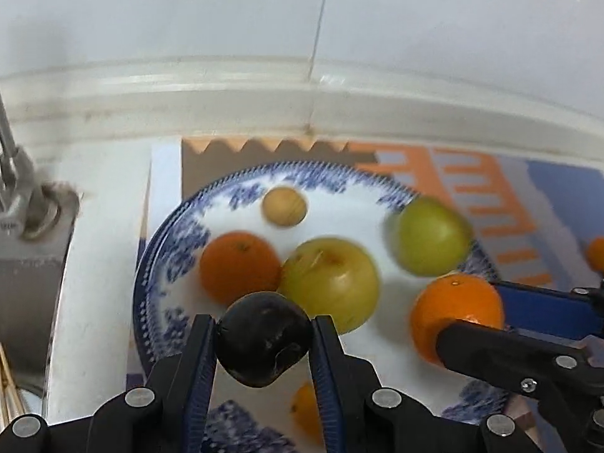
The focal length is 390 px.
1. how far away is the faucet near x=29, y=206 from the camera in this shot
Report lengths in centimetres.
22.5 cm
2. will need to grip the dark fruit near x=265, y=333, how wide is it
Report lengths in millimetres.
29 mm
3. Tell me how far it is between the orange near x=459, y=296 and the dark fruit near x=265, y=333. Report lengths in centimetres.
7.3 cm
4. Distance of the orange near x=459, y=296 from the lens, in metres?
0.125 m
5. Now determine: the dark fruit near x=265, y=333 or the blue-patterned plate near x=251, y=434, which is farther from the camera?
the blue-patterned plate
